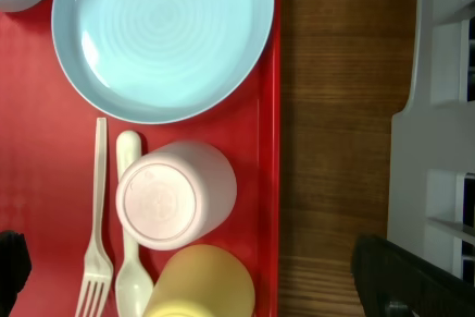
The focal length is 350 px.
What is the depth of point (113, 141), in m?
0.304
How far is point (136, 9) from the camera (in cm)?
30.5
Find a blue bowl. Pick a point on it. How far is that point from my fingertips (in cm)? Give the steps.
Where the fingertips would meet: at (189, 249), depth ≈ 9.5 cm
Blue bowl: at (163, 16), depth ≈ 29.9 cm
Forward = object depth - fingertip depth = 29.9 - 9.5 = 20.4 cm
Right of the fingertips ≈ -2.2 cm
Down from the fingertips ≈ -12.2 cm
Straight-line distance = sqrt(forward^2 + right^2 + down^2) = sqrt(20.4^2 + (-2.2)^2 + (-12.2)^2) = 23.9 cm
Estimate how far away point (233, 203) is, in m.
0.270
